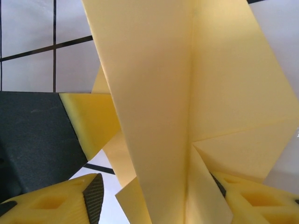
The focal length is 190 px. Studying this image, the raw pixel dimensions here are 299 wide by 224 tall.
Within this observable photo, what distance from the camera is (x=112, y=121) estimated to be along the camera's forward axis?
106 mm

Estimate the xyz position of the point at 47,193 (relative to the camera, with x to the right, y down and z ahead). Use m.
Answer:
(-0.039, 0.030, 0.070)

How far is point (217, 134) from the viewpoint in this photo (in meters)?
0.096

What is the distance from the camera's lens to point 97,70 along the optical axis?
139mm

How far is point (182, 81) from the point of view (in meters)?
0.098

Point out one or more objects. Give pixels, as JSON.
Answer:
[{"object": "folded paper", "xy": [154, 93]}]

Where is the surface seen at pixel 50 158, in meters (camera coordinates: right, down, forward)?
(-0.046, 0.021, 0.086)

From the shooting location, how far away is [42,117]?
0.084 m

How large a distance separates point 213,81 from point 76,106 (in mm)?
70

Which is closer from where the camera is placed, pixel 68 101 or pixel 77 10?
pixel 68 101

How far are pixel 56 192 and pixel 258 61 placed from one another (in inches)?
4.09

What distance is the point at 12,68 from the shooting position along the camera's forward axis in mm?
200

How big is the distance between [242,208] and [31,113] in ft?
0.299

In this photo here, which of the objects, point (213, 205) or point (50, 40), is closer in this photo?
point (213, 205)

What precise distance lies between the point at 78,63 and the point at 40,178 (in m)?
0.096

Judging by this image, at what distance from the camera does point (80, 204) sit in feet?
0.218

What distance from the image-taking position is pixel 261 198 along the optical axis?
68 millimetres

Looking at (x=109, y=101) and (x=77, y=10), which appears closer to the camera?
(x=109, y=101)
